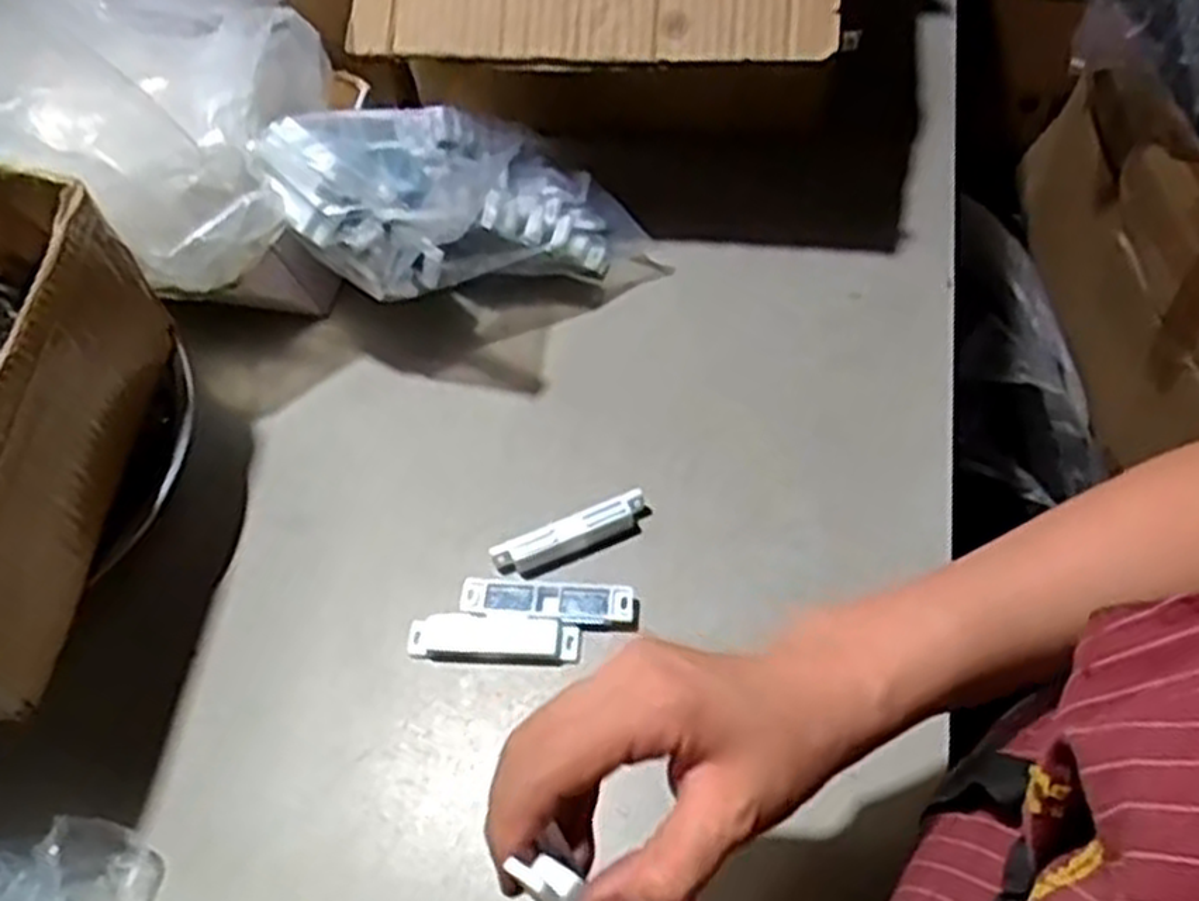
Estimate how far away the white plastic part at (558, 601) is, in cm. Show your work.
Opposite edges: (459, 597), (634, 607)
Physical size: about 9.9 cm
Size in the image = sqrt((634 - 459)^2 + (607 - 597)^2) = 175 px
Focal length: about 1040 px
Depth = focal length * physical size / size in the image = 1040 * 9.9 / 175 = 58.8 cm
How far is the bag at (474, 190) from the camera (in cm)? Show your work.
Opposite edges: (289, 226), (626, 210)
Physical size: about 21.6 cm
Size in the image = sqrt((626 - 289)^2 + (226 - 210)^2) = 337 px
Depth = focal length * physical size / size in the image = 1040 * 21.6 / 337 = 66.7 cm
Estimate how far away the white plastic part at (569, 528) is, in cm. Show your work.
Opposite edges: (494, 566), (647, 505)
Physical size: about 9.5 cm
Size in the image = sqrt((647 - 494)^2 + (566 - 505)^2) = 165 px
Depth = focal length * physical size / size in the image = 1040 * 9.5 / 165 = 59.9 cm
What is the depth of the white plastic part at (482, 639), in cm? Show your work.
Opposite edges: (408, 635), (579, 640)
Physical size: about 9.4 cm
Size in the image = sqrt((579 - 408)^2 + (640 - 635)^2) = 171 px
Depth = focal length * physical size / size in the image = 1040 * 9.4 / 171 = 57.2 cm
